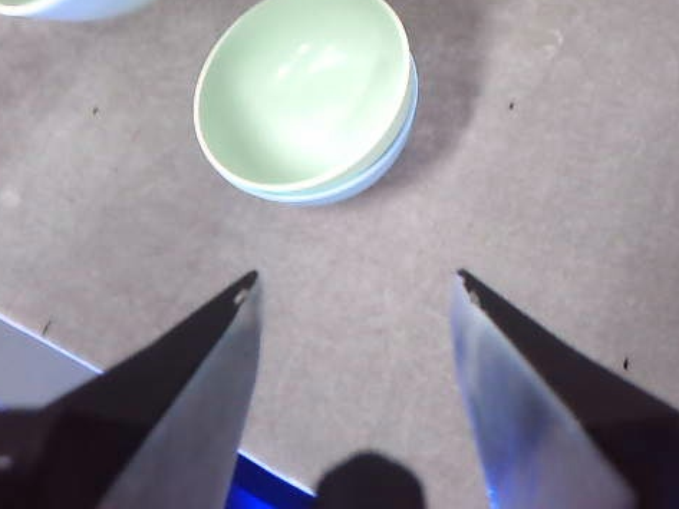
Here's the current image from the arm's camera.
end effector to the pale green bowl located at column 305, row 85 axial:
30.8 centimeters
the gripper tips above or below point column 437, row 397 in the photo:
above
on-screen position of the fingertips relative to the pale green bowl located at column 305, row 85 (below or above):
below
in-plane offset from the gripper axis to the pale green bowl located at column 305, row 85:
3.5 centimeters to the left and 3.6 centimeters down
